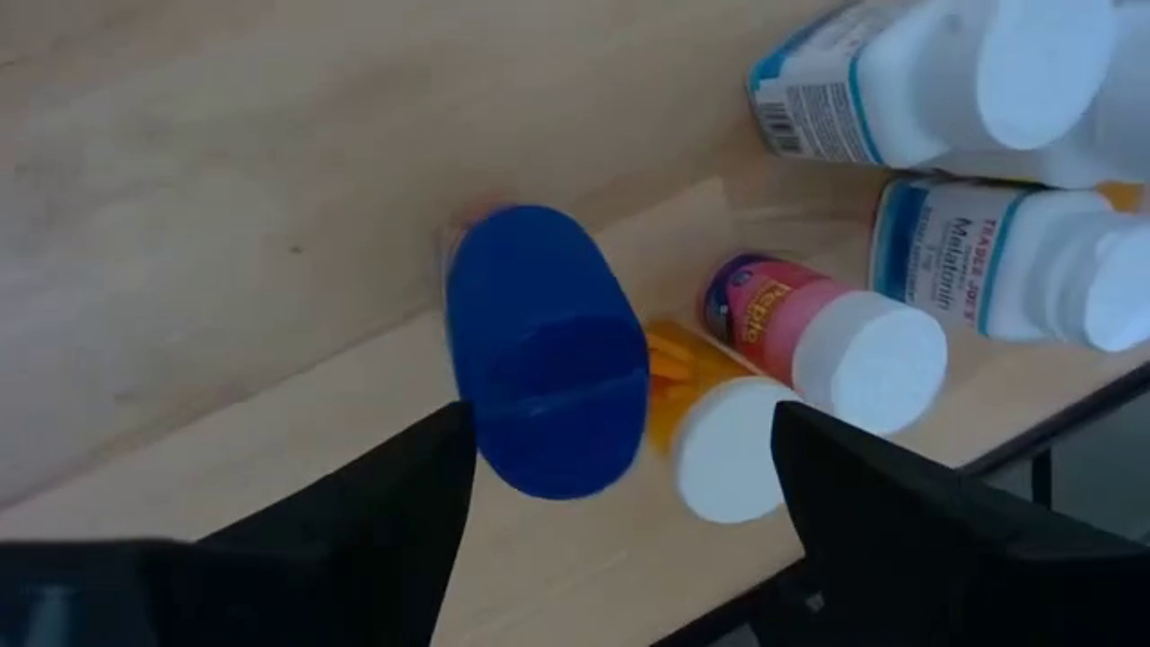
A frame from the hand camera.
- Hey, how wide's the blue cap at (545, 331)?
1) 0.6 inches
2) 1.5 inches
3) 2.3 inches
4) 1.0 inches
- 2
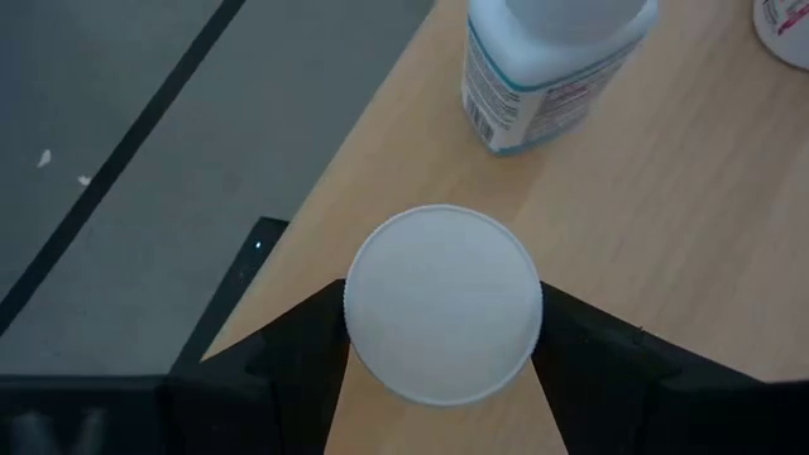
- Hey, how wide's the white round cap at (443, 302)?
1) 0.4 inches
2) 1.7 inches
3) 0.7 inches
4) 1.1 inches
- 2
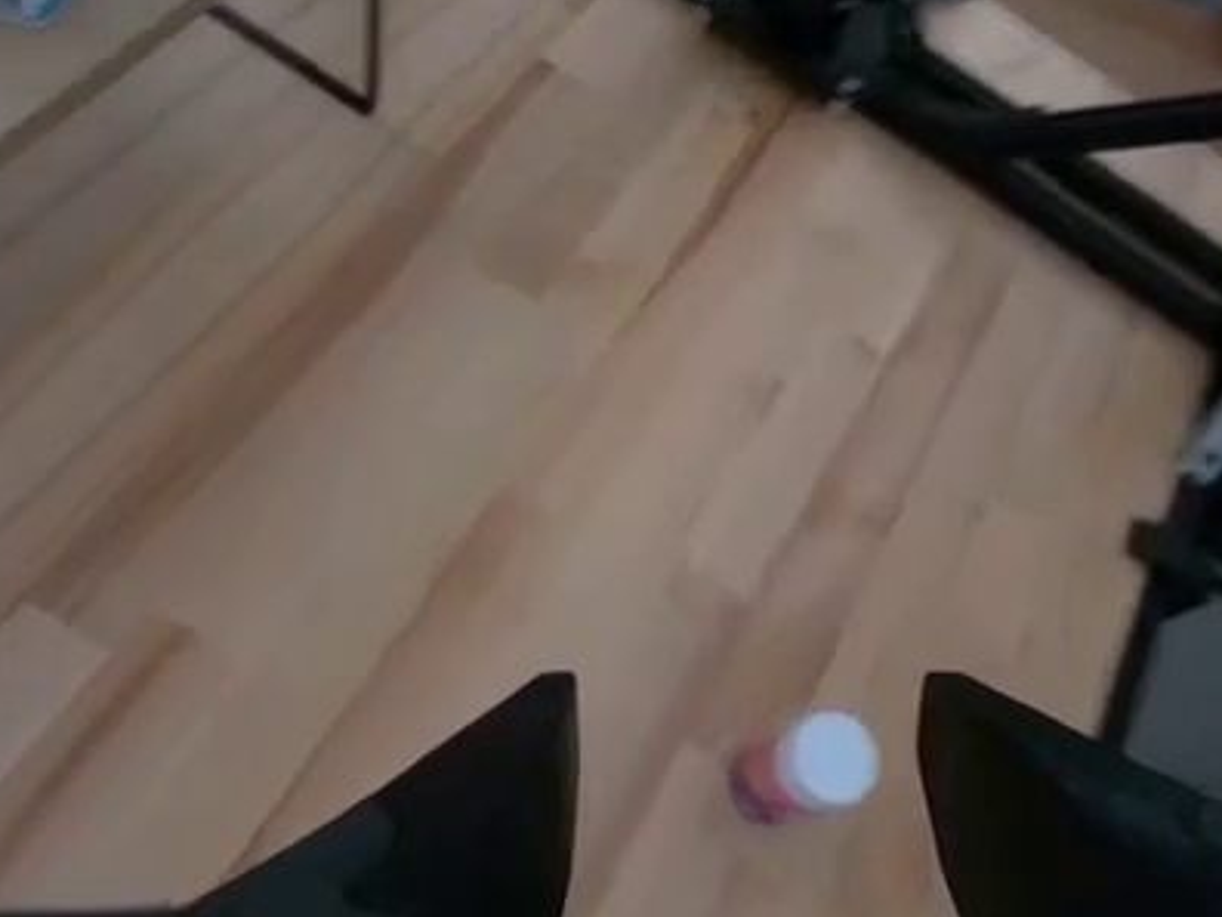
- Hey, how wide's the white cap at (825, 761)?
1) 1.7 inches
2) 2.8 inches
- 1
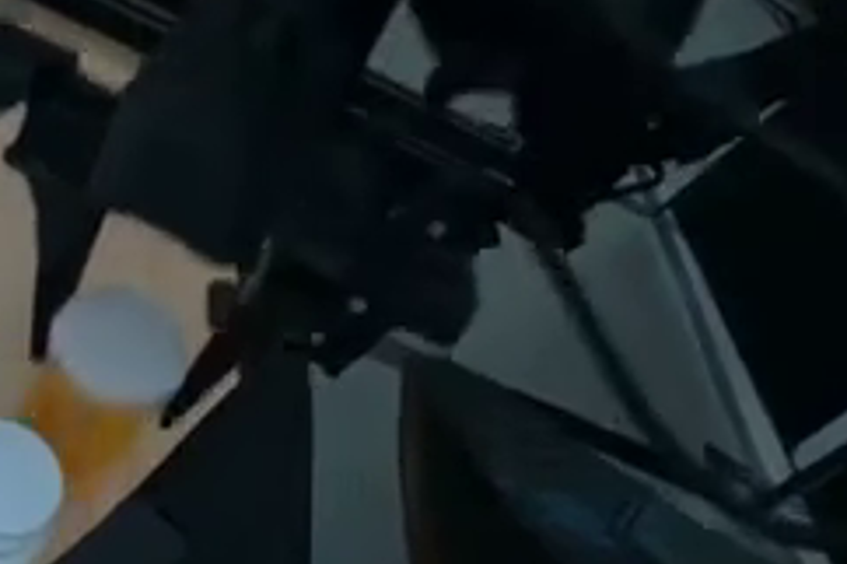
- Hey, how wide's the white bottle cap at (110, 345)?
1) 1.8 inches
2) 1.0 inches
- 1
